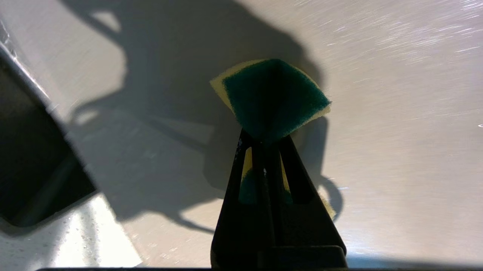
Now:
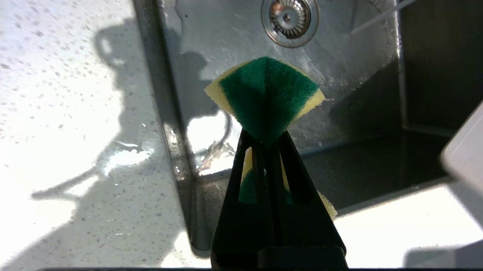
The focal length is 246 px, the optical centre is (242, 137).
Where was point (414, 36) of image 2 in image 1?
out of view
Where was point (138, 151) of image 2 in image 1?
out of view
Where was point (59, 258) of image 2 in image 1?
out of view
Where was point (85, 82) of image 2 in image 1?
out of view
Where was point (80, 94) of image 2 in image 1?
out of view
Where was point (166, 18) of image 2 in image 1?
out of view
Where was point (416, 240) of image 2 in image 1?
hidden
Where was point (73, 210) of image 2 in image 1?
out of view
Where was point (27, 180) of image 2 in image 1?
out of view
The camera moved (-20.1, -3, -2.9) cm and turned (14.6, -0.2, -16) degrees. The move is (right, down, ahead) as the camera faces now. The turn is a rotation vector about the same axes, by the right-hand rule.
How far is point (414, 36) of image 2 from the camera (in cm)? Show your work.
Same point in image 1: out of view, so can't triangulate
Depth by eye ≈ 48.9 cm
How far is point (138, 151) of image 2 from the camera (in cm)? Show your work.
Same point in image 1: out of view, so can't triangulate
Depth by eye ≈ 21.4 cm
